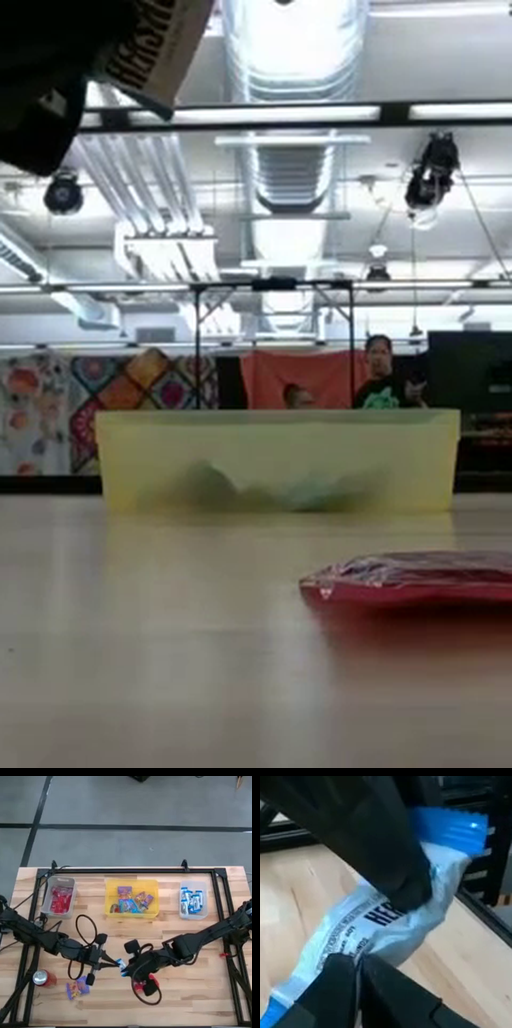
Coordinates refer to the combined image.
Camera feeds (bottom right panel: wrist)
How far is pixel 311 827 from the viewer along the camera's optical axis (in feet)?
0.41

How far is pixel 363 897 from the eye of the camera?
0.12 metres

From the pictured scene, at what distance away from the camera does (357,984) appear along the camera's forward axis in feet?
0.29

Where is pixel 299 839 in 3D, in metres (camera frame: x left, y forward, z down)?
(0.134, 0.587, -0.096)

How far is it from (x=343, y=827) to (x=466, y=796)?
2.179ft

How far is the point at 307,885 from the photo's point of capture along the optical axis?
49.5 centimetres

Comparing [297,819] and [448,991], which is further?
[448,991]

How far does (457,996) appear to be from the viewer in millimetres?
343

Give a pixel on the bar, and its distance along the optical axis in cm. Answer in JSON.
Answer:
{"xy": [372, 927], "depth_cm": 11.1}

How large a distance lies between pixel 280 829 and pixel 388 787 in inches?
20.48

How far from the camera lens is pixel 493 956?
388mm

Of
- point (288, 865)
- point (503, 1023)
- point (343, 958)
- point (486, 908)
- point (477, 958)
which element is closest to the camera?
point (343, 958)

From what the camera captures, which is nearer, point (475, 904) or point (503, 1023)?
point (503, 1023)

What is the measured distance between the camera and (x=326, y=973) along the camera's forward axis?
9.0cm

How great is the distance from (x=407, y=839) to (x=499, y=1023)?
248 millimetres

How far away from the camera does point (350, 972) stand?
9.2 centimetres

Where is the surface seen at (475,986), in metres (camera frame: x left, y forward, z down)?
(-0.075, 0.354, 0.073)

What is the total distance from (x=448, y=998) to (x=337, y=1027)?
0.29 m
